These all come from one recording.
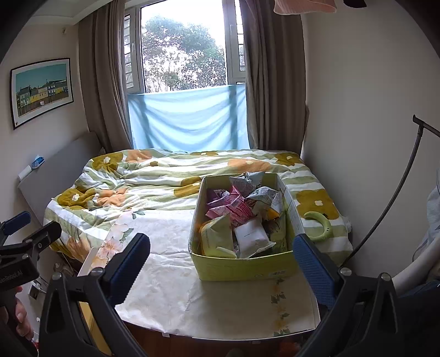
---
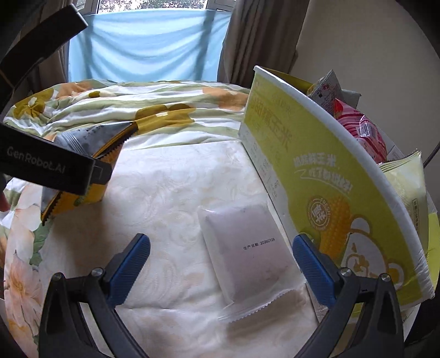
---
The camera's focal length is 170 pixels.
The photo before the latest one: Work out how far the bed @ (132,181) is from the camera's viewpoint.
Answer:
I'd estimate 1152mm.
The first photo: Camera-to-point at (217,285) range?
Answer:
Estimated at 365mm.
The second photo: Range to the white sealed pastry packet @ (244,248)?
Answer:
Around 120mm.
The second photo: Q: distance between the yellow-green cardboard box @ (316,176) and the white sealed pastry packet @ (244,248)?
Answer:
81mm or so.
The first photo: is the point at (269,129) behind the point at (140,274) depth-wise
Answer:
yes
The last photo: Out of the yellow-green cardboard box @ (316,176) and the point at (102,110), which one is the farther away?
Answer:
The farther one is the point at (102,110).
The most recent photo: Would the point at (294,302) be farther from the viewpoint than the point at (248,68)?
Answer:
no
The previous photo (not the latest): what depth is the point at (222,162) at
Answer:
The point at (222,162) sits about 1226mm away.
